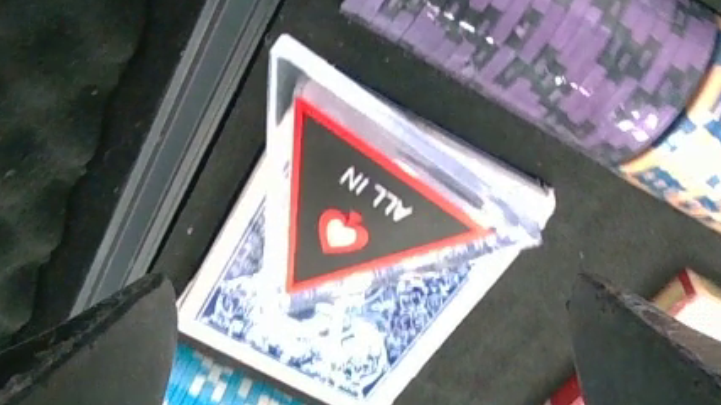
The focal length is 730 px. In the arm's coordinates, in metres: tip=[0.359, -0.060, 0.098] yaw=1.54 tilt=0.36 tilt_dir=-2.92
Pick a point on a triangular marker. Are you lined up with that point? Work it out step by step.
Triangular marker: pixel (372, 216)
Spot straight below the gripper: (381, 226)
Error right in the image ≈ -0.002 m
Error up in the image ≈ 0.003 m
Image right, in the arm's axes = (cos(yaw), sin(yaw)) = (cos(1.54), sin(1.54)) = (0.031, 1.000)
Image up, in the arm's axes = (-sin(yaw), cos(yaw)) = (-1.000, 0.031)
Move = error right · image right + error up · image up = -0.002 · (0.031, 1.000) + 0.003 · (-1.000, 0.031) = (-0.003, -0.002) m
Goal = tip + move = (0.359, -0.060) + (-0.003, -0.002) = (0.356, -0.062) m
Length of the move = √((-0.003)² + (-0.002)²) = 0.004 m
Lined up (within 0.02 m)? 0.004 < 0.02, so yes
